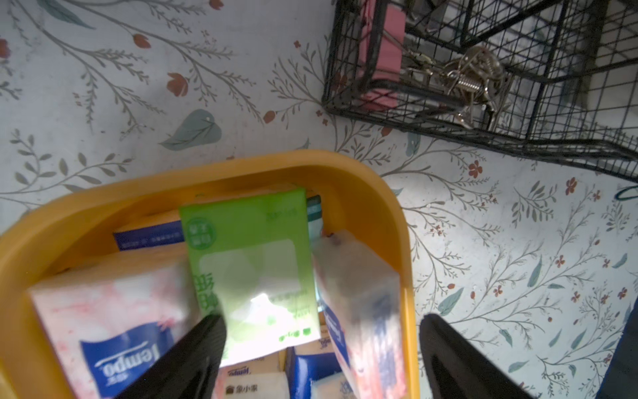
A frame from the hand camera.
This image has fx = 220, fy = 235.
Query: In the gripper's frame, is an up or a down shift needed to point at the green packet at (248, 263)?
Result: Up.
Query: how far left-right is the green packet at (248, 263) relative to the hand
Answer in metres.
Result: Left: 0.028 m.
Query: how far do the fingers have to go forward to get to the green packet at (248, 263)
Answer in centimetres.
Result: 0.7 cm.
